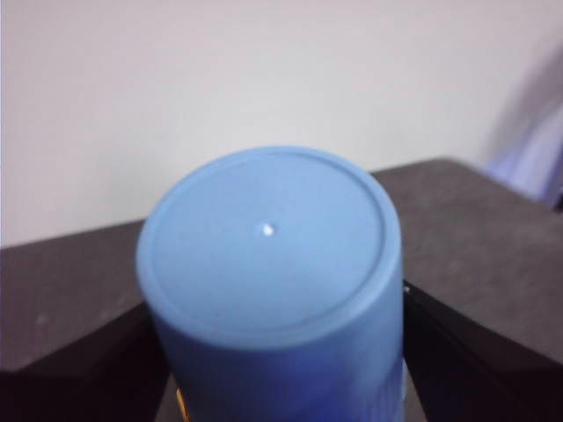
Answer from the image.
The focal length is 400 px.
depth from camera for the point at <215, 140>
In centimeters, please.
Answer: 73.1 centimeters
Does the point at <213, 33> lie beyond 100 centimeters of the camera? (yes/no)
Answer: no
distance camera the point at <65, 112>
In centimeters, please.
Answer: 61.4 centimeters
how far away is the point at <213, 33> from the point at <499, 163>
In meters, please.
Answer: 0.856 meters
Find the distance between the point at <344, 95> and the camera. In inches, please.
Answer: 31.1 inches
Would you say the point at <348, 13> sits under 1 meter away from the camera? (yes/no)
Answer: yes
